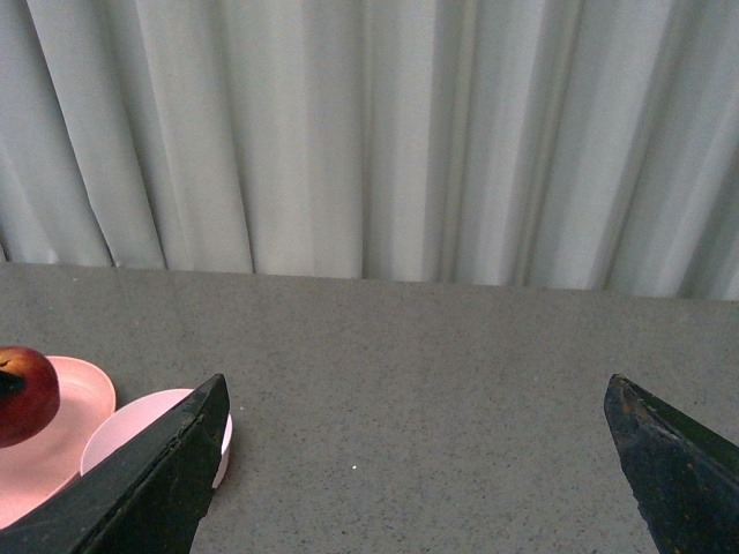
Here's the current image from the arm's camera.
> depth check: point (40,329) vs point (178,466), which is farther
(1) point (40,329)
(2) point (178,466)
(1)
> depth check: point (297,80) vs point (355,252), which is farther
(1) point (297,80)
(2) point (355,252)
(2)
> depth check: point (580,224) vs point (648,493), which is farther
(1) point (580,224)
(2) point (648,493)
(1)
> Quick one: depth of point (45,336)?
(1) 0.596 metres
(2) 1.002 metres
(1)
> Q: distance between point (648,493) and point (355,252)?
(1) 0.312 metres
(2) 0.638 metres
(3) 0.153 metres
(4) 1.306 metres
(2)
